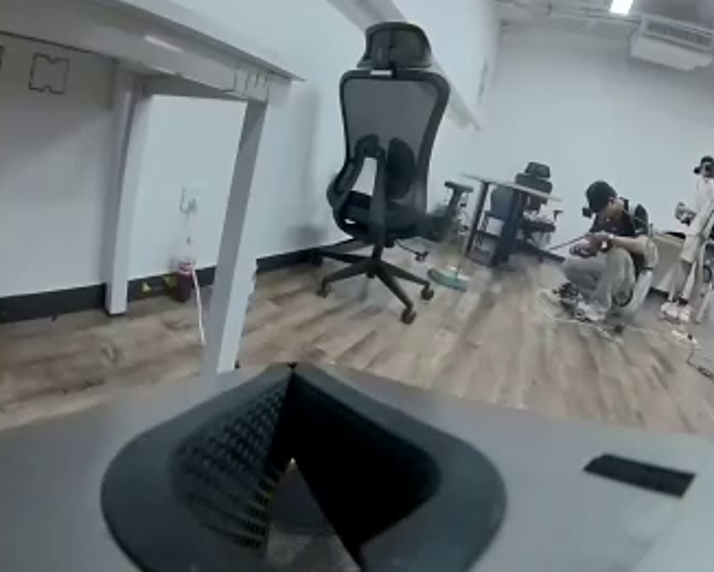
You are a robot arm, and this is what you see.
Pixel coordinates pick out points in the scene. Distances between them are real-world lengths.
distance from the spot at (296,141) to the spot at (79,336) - 1.14 m.
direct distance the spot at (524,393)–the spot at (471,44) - 3.17 m.
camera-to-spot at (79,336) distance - 0.74 m.
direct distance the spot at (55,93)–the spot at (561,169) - 5.04 m.
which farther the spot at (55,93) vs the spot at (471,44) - The spot at (471,44).
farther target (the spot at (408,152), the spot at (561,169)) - The spot at (561,169).
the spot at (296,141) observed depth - 1.35 m.
